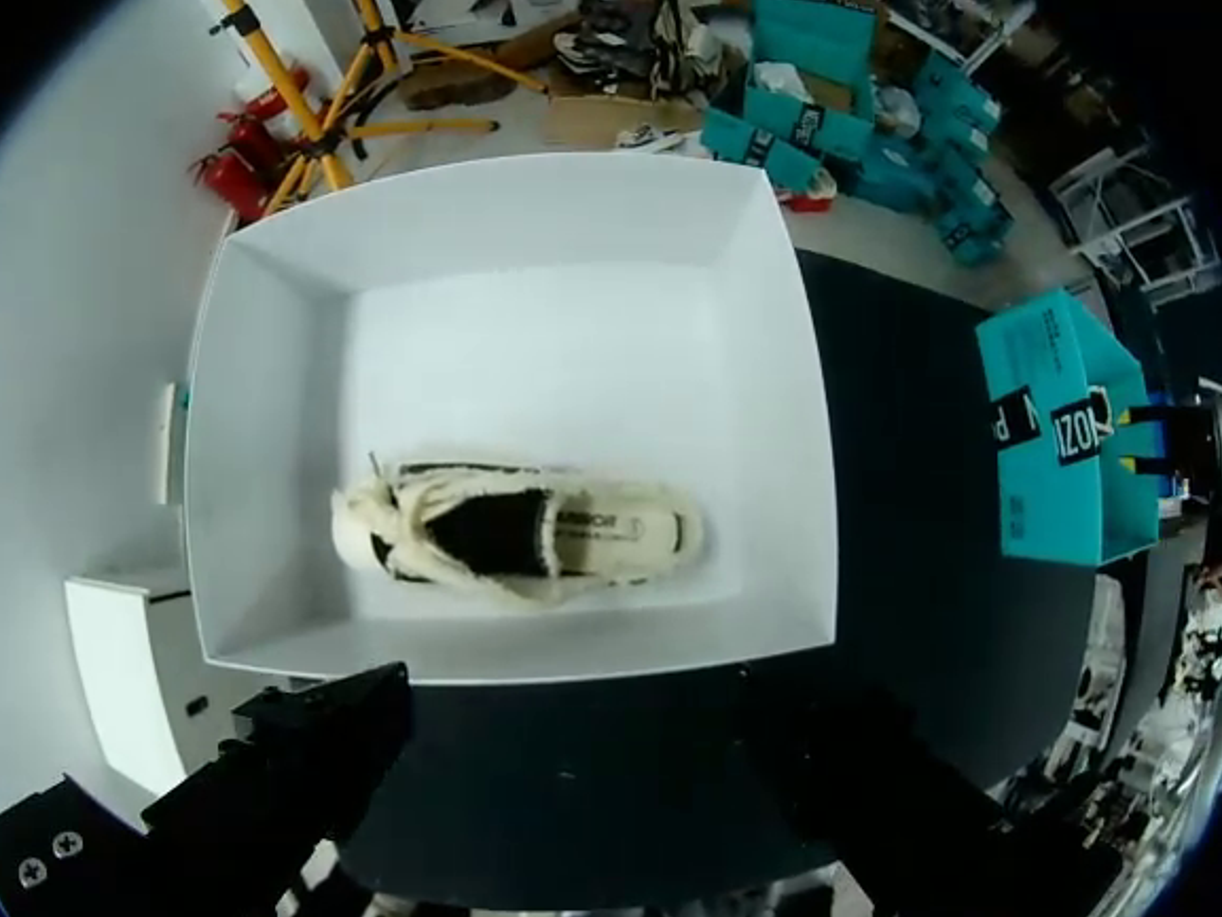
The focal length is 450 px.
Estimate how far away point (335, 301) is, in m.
0.338
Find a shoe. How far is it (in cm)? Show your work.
Position in the image: (530, 536)
Edges: (510, 602), (521, 470)
Apparent size = √((521 − 510)² + (602 − 470)²) = 132 px
Real size ≈ 8.1 cm
Depth = focal length × real size / apparent size = 450 × 8.1 / 132 = 27.6 cm
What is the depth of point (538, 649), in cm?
25.8
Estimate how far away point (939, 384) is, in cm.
34.3
